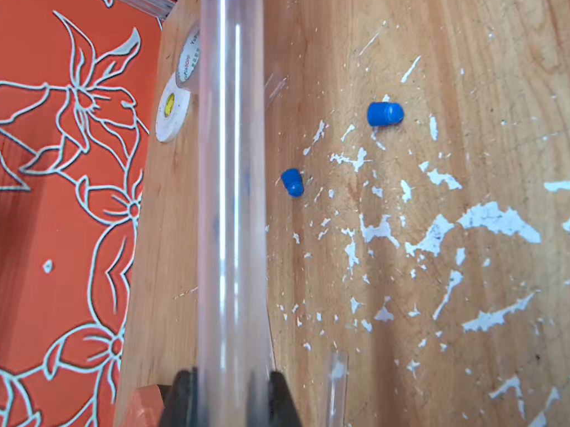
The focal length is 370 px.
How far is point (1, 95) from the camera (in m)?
0.659
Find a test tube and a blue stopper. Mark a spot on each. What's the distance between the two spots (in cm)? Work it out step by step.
Test tube: at (231, 245), depth ≈ 7.9 cm
Blue stopper: at (384, 111), depth ≈ 25.1 cm
Gap in the image plane ≈ 11.3 cm
Depth gap = 25.1 − 7.9 = 17.2 cm
Distance = √(gap in the image plane² + depth gap²) = √(11.3² + 17.2²) = 20.6 cm
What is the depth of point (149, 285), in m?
0.582
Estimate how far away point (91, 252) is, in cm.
67.5
